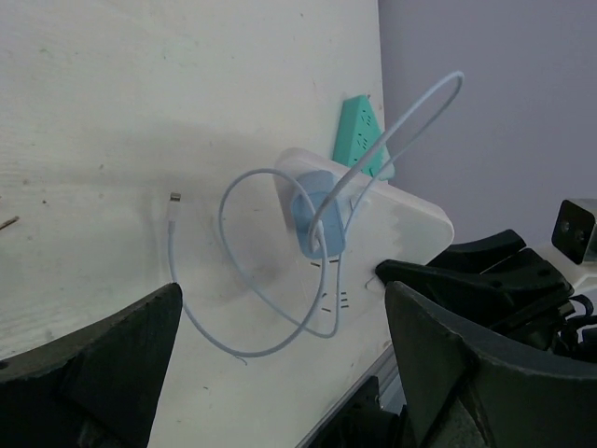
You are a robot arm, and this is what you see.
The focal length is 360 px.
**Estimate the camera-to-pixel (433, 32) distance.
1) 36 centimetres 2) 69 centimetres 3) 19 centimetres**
2

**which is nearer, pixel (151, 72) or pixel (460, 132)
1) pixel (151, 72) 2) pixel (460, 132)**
1

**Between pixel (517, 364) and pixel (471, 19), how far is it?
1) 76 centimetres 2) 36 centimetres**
1

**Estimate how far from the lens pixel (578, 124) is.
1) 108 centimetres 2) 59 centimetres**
2

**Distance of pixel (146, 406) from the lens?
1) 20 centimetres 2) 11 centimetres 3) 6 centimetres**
2

